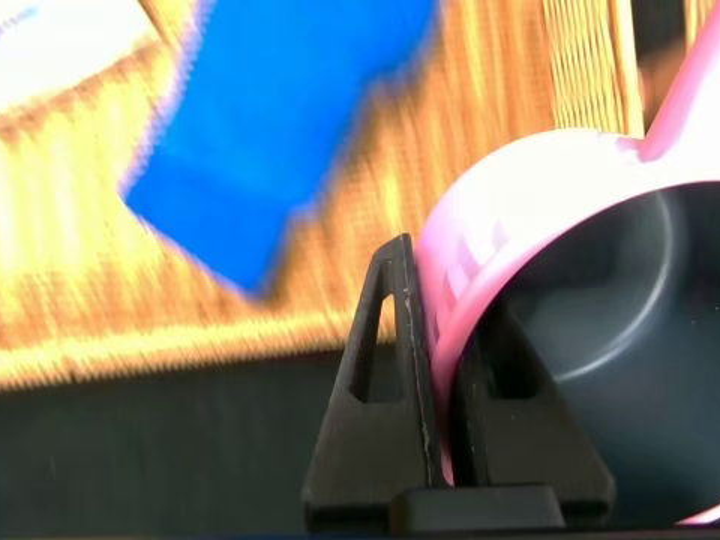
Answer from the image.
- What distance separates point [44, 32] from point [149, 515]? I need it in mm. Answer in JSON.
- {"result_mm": 261}
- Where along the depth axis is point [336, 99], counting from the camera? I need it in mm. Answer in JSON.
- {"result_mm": 274}
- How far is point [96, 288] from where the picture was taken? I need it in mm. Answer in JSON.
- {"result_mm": 259}
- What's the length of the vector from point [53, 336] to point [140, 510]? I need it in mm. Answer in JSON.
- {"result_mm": 105}
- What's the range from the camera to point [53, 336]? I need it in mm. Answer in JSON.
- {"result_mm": 255}
